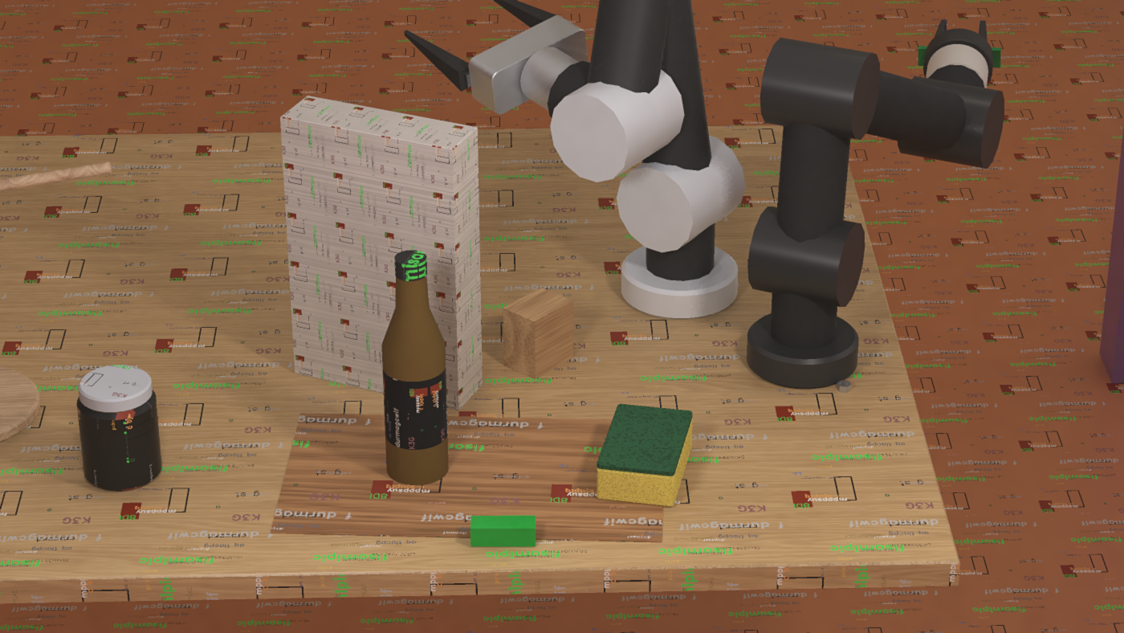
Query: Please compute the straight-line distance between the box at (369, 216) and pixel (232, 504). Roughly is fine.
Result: 1 ft
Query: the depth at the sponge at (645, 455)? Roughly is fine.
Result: 8 ft
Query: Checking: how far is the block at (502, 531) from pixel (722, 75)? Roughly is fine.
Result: 9 ft
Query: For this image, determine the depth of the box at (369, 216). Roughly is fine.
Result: 9 ft
